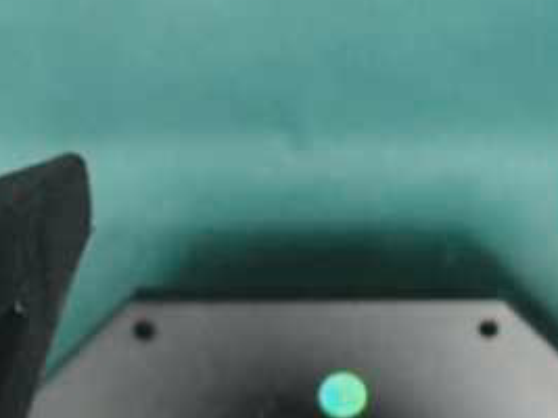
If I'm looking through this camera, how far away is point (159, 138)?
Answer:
36.7 cm.
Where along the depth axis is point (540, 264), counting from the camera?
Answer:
38.2 cm.
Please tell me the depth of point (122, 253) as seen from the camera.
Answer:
38.4 cm.
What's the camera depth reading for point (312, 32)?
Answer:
35.3 cm.
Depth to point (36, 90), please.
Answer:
36.0 cm.
